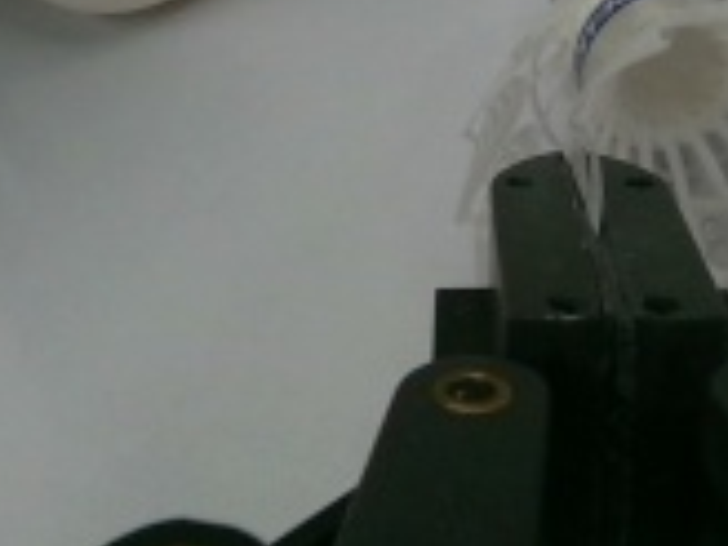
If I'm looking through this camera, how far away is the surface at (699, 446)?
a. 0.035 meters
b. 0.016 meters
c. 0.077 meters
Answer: c.
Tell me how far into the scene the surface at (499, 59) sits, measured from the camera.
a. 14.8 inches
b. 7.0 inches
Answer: b.
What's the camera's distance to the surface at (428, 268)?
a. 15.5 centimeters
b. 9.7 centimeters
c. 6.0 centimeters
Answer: a.
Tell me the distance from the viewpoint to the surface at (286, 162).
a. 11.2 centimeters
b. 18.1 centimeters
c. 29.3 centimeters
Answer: b.
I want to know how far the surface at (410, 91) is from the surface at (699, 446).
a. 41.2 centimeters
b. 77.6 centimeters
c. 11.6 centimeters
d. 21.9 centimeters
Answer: c.
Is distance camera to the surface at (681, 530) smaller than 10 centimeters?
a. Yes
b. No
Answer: a.
